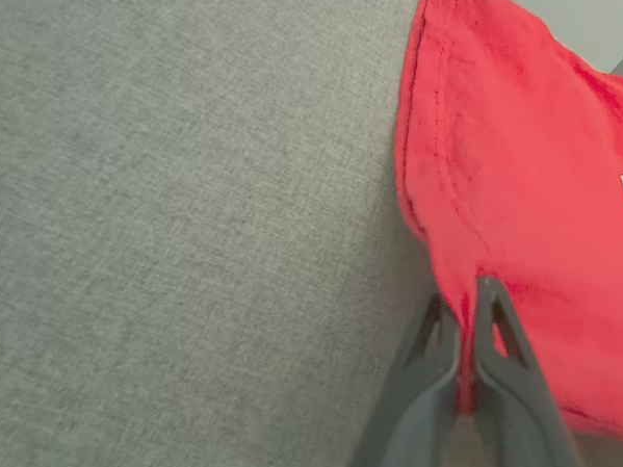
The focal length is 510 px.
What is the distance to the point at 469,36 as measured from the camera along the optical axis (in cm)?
28.7

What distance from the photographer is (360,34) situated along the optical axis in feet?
0.863

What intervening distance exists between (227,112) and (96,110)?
0.136 feet

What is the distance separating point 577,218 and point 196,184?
158 millimetres

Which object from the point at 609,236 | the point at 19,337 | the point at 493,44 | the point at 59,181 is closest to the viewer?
the point at 19,337

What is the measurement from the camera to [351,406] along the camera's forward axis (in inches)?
6.21

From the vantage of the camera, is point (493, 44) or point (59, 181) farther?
point (493, 44)

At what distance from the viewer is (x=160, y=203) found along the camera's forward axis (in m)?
0.175

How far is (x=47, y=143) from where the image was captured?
17.6cm

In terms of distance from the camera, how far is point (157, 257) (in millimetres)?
166

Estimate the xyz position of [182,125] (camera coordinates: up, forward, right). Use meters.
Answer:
(0.037, 0.195, -0.043)

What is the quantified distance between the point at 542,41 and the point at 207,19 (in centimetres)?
20.6

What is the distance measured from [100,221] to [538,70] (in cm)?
24.8

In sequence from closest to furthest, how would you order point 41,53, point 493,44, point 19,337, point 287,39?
point 19,337 < point 41,53 < point 287,39 < point 493,44

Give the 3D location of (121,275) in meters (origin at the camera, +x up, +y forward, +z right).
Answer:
(-0.012, 0.161, -0.052)

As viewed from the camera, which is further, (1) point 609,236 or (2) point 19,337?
(1) point 609,236

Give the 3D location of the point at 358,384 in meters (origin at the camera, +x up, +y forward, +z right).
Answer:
(-0.048, 0.161, 0.014)

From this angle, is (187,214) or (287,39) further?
(287,39)

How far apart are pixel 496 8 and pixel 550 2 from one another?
48.3cm

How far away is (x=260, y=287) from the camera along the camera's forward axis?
17.0 centimetres

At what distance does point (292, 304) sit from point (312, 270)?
0.014 meters

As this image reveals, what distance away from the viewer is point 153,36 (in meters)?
0.215

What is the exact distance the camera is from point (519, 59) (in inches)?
11.39
